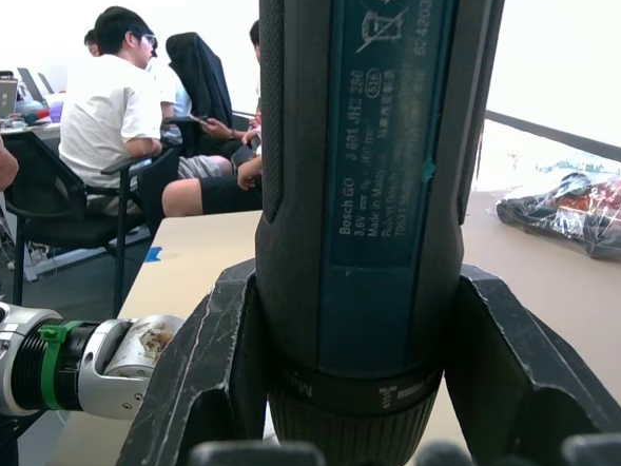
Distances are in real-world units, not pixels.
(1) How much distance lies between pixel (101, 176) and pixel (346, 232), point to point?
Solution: 163.6 cm.
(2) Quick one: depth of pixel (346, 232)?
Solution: 6.1 cm.
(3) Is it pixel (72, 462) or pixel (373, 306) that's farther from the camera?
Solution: Pixel (72, 462).
